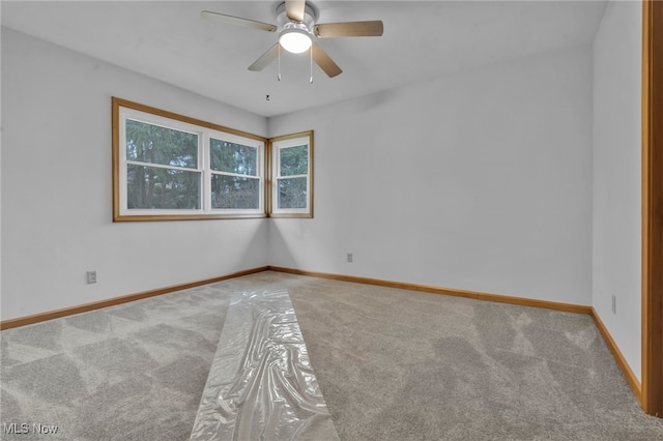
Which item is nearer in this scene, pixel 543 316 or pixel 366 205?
pixel 543 316

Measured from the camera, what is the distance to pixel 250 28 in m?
2.56

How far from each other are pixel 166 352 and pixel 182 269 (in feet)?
6.59

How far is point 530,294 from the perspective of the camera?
126 inches

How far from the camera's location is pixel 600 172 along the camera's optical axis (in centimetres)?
260

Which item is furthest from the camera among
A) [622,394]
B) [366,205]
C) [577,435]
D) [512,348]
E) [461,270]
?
[366,205]

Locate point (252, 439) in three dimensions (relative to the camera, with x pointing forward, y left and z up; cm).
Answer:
(130, 34, -93)

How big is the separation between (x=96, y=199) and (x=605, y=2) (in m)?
4.83

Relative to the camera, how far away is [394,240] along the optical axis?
4.07 meters

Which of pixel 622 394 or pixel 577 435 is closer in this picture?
pixel 577 435

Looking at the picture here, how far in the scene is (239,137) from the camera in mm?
4812

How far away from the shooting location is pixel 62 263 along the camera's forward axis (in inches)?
116

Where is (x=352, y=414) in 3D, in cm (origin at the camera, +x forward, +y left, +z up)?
(148, -10, -94)

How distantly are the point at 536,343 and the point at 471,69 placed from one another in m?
2.88

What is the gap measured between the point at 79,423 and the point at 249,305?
1.83 m

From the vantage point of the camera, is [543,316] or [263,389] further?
[543,316]

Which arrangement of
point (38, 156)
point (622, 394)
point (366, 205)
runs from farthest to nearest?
point (366, 205)
point (38, 156)
point (622, 394)

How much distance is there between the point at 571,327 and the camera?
2586mm

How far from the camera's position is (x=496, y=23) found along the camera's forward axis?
2.60 metres

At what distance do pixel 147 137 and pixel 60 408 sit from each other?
3.04 m

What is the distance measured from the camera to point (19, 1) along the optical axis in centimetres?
231

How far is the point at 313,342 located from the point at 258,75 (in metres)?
2.99

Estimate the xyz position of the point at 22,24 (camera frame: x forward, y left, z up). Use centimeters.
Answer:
(258, 261, 166)
